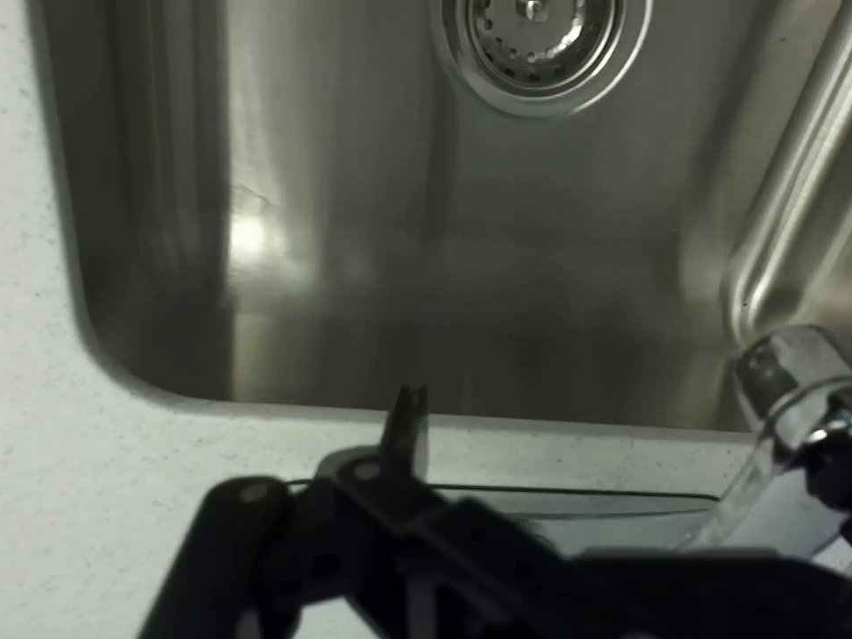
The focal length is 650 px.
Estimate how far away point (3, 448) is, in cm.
27.0
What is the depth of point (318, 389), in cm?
32.3
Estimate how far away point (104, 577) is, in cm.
31.7
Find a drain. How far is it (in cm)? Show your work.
Location: (540, 54)
Opposite edges: (445, 58), (634, 58)
Size in the image = 634 - 445 = 189 px
True size ≈ 10.7 cm
Distance from the camera = focal length · true size / size in the image = 650 · 10.7 / 189 = 36.8 cm
